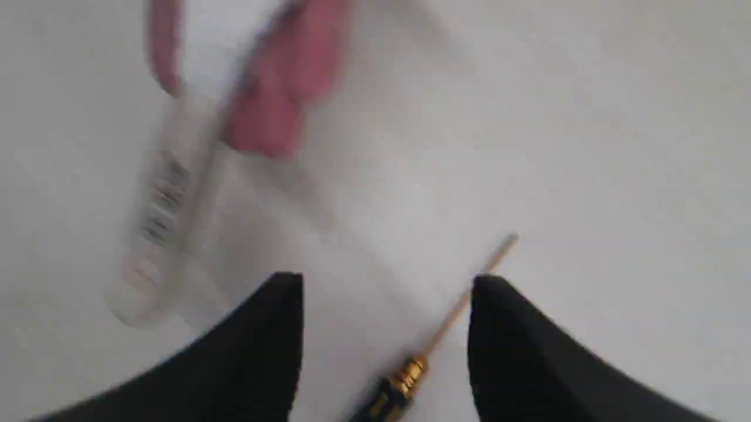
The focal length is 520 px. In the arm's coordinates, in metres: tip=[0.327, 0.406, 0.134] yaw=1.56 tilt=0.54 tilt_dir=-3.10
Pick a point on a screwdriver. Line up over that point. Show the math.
Screwdriver: pixel (404, 374)
Spot straight below the gripper: (387, 297)
Gap right in the picture ~ 0.009 m
Gap up in the picture ~ -0.038 m
Picture right, in the arm's axes = (cos(yaw), sin(yaw)) = (cos(1.56), sin(1.56)) = (0.011, 1.000)
Picture up, in the arm's axes = (-sin(yaw), cos(yaw)) = (-1.000, 0.011)
Move = gap right * picture right + gap up * picture up = 0.009 * (0.011, 1.000) + (-0.038) * (-1.000, 0.011) = (0.038, 0.009) m
New position = tip + move = (0.327, 0.406) + (0.038, 0.009) = (0.365, 0.415) m
Distance to move = sqrt(0.038**2 + 0.009**2) = 0.039 m
Lined up to begin with (within 0.02 m)? 0.039 >= 0.02, so no
